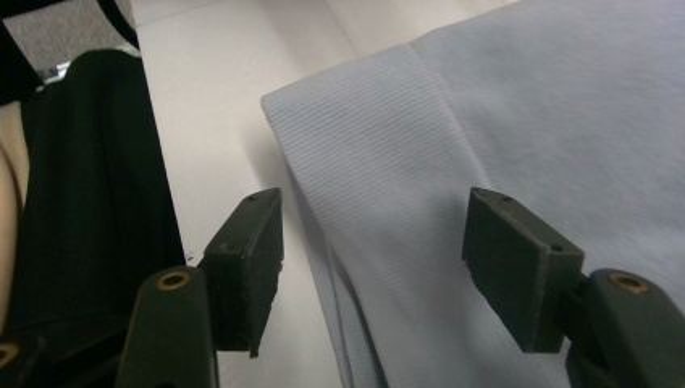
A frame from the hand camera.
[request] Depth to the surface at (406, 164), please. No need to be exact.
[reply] 14 centimeters
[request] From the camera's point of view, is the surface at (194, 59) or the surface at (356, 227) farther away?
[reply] The surface at (194, 59)
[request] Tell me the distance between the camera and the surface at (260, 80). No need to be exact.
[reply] 18 centimeters
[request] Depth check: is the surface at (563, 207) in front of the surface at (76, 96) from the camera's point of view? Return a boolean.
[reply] True
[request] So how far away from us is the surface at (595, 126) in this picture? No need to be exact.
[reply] 15 centimeters
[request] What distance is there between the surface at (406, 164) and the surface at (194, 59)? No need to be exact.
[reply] 13 centimeters
